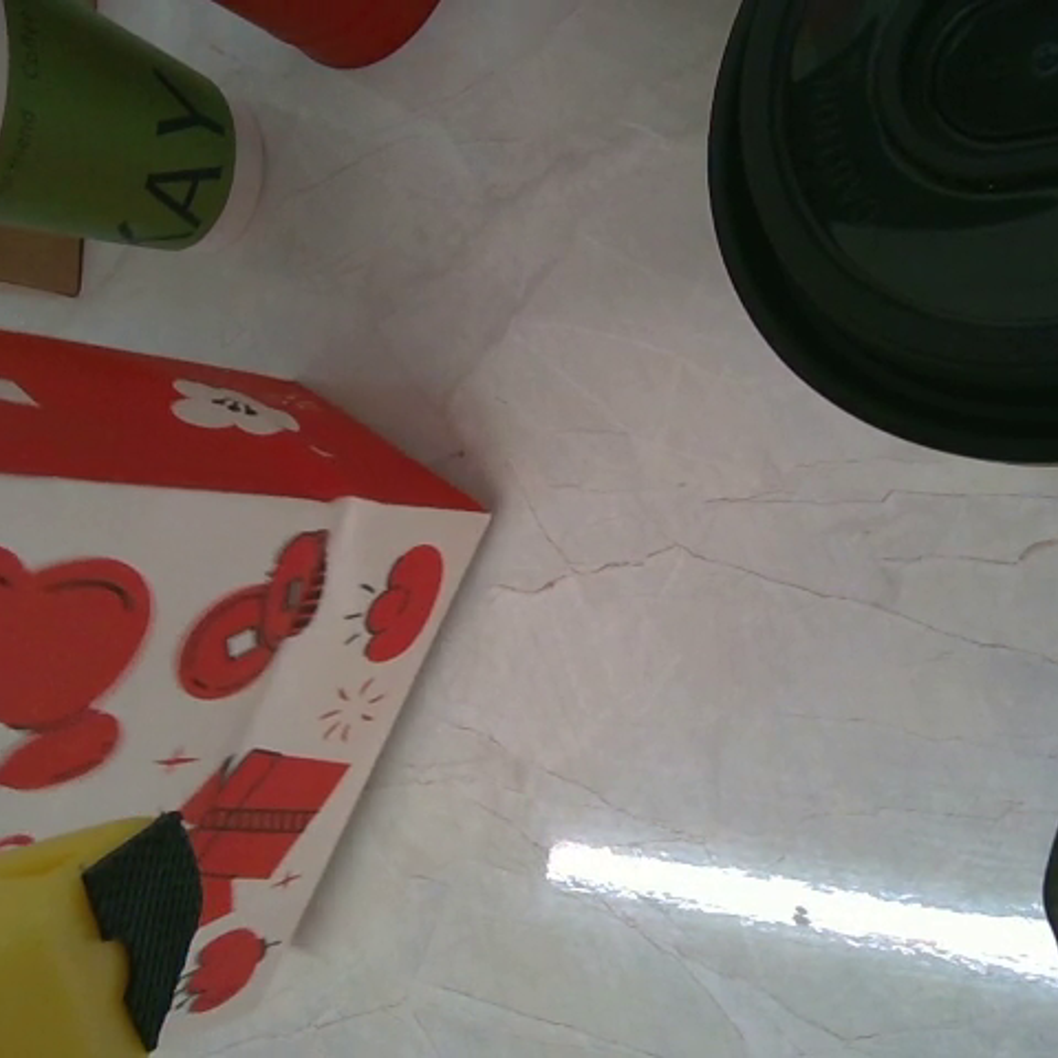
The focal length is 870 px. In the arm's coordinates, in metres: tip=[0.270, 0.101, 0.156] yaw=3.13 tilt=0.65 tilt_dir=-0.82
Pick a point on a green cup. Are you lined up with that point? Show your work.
Green cup: at (71, 131)
Spot straight below the gripper: (883, 662)
Gap right in the picture ≈ -0.223 m
Gap up in the picture ≈ 0.158 m
Picture right, in the arm's axes = (cos(yaw), sin(yaw)) = (cos(3.13), sin(3.13)) = (-1.000, 0.012)
Picture up, in the arm's axes = (-sin(yaw), cos(yaw)) = (-0.012, -1.000)
Move = gap right × picture right + gap up × picture up = -0.223 × (-1.000, 0.012) + 0.158 × (-0.012, -1.000) = (0.221, -0.161) m
Goal = tip + move = (0.270, 0.101) + (0.221, -0.161) = (0.491, -0.060) m
Distance to move = √(0.221² + (-0.161)²) = 0.273 m
Lined up (within 0.02 m)? 0.273 ≥ 0.02, so no
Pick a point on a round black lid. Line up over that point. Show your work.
Round black lid: at (1010, 225)
Spot straight below the gripper: (883, 662)
Gap right in the picture ≈ 0.038 m
Gap up in the picture ≈ 0.068 m
Picture right, in the arm's axes = (cos(yaw), sin(yaw)) = (cos(3.13), sin(3.13)) = (-1.000, 0.012)
Picture up, in the arm's axes = (-sin(yaw), cos(yaw)) = (-0.012, -1.000)
Move = gap right × picture right + gap up × picture up = 0.038 × (-1.000, 0.012) + 0.068 × (-0.012, -1.000) = (-0.039, -0.068) m
Goal = tip + move = (0.270, 0.101) + (-0.039, -0.068) = (0.231, 0.033) m
Distance to move = √((-0.039)² + (-0.068)²) = 0.078 m
Lined up already (within 0.02 m)? 0.078 ≥ 0.02, so no
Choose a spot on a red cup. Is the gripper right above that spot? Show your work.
Red cup: at (344, 34)
Spot straight below the gripper: (883, 662)
Gap right in the picture ≈ -0.165 m
Gap up in the picture ≈ 0.199 m
Picture right, in the arm's axes = (cos(yaw), sin(yaw)) = (cos(3.13), sin(3.13)) = (-1.000, 0.012)
Picture up, in the arm's axes = (-sin(yaw), cos(yaw)) = (-0.012, -1.000)
Move = gap right × picture right + gap up × picture up = -0.165 × (-1.000, 0.012) + 0.199 × (-0.012, -1.000) = (0.163, -0.201) m
Goal = tip + move = (0.270, 0.101) + (0.163, -0.201) = (0.433, -0.100) m
Distance to move = √(0.163² + (-0.201)²) = 0.259 m
Lined up (within 0.02 m)? 0.259 ≥ 0.02, so no
